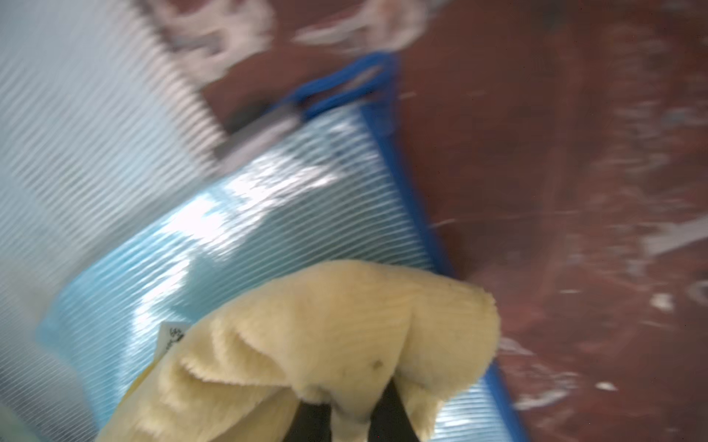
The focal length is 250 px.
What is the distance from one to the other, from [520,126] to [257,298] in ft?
0.320

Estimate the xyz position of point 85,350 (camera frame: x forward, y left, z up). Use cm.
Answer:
(15.2, 16.1, -7.6)

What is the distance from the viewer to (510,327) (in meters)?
0.103

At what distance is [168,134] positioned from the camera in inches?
3.88

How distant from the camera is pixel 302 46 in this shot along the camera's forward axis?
8.2 cm

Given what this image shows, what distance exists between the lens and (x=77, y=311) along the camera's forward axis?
0.141 metres

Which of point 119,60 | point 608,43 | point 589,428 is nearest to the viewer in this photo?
point 608,43

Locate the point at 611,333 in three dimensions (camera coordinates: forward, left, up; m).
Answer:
(0.097, -0.103, -0.042)

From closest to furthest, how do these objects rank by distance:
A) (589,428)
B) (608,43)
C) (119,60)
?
1. (608,43)
2. (119,60)
3. (589,428)

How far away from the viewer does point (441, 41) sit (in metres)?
0.076

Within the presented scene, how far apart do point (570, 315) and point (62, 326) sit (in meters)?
0.264

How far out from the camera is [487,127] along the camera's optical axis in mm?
81

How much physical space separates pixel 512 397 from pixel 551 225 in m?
0.080

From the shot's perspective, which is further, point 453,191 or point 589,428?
point 589,428

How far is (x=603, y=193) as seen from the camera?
82mm

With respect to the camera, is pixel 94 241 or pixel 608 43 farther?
pixel 94 241

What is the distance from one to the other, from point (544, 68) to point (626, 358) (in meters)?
0.112

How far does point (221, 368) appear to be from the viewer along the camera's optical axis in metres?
0.077

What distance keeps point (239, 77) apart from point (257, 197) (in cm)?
4.1

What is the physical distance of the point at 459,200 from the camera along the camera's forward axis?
0.296ft

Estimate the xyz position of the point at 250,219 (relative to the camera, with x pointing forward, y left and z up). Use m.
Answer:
(0.105, 0.041, 0.000)

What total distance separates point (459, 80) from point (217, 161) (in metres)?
0.092
